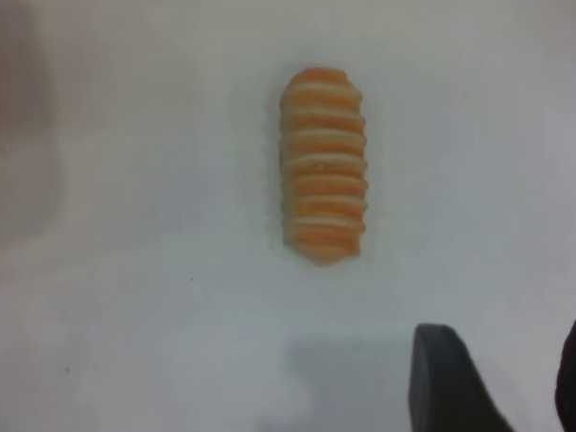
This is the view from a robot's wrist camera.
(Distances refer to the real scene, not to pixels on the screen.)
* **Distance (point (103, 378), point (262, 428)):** 12 centimetres
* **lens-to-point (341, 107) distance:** 43 centimetres
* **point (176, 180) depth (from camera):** 44 centimetres
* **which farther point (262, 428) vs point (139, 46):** point (139, 46)
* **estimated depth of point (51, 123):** 45 centimetres
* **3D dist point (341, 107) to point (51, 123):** 22 centimetres
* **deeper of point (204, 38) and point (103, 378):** point (204, 38)
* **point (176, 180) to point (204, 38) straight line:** 12 centimetres
